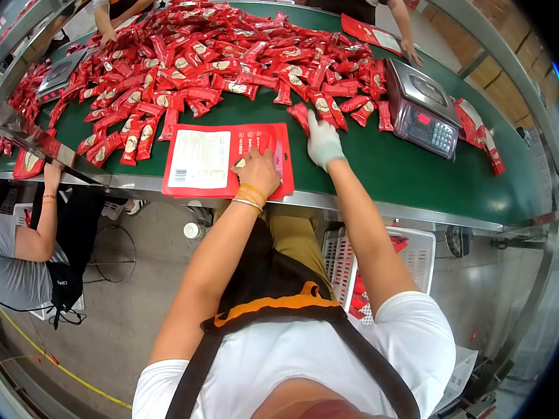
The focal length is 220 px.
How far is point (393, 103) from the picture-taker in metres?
0.59

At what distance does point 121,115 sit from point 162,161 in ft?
0.79

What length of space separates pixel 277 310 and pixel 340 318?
0.303 feet

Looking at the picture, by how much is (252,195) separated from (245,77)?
1.203ft

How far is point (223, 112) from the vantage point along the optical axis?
55.6cm

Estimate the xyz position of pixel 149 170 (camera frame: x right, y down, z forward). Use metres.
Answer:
(-0.346, -0.106, 0.492)

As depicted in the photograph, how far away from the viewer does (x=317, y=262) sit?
58.2 cm

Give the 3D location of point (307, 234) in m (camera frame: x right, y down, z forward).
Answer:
(0.082, 0.073, 0.622)

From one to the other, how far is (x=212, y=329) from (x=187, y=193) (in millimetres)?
322

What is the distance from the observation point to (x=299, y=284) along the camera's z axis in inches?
19.19

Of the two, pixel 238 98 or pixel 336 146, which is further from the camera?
pixel 238 98

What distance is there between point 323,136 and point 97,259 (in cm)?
142.9

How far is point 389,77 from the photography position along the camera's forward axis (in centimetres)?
59.6

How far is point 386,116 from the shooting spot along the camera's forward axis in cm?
59.1

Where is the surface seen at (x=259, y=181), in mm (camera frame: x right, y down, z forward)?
(-39, -55, 422)

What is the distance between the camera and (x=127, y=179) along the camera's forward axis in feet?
1.55

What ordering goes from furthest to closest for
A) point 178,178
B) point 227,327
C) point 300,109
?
point 300,109 → point 178,178 → point 227,327

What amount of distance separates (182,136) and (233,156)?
0.15 metres

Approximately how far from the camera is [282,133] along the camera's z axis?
53.9 centimetres

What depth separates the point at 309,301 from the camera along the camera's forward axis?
0.32m

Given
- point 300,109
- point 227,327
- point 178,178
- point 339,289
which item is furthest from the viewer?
point 339,289

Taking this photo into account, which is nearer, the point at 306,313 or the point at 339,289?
the point at 306,313
